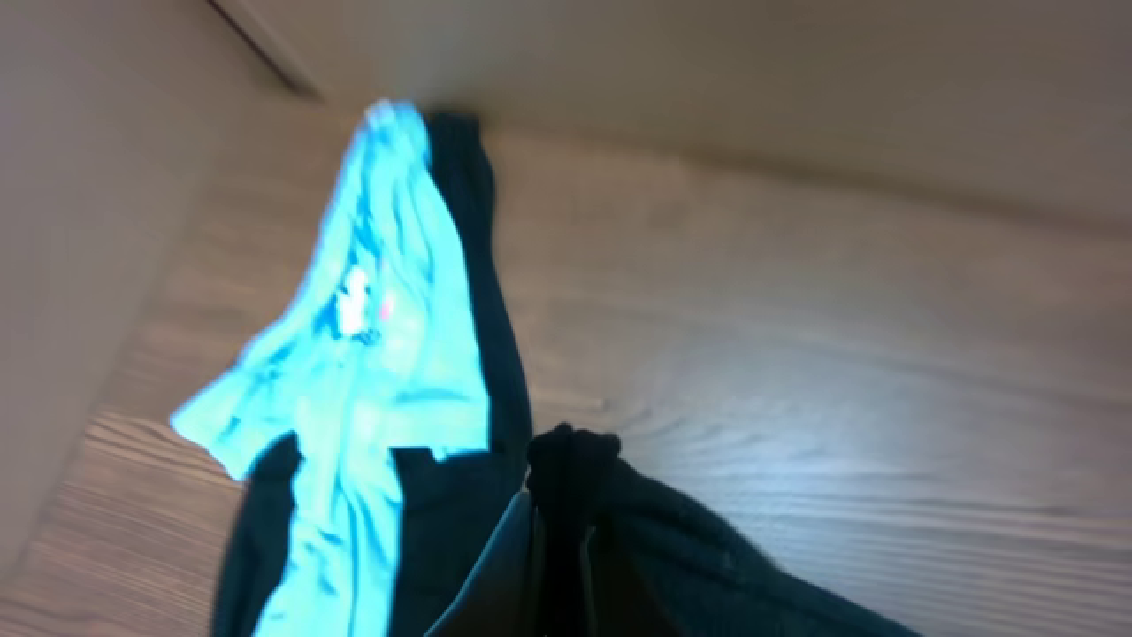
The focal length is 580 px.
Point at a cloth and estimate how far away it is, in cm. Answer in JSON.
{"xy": [356, 377], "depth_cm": 47.9}
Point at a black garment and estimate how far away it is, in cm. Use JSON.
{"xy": [457, 489], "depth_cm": 46.6}
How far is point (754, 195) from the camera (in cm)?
55.1
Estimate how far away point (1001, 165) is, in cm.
46.1
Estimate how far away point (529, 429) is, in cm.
49.6
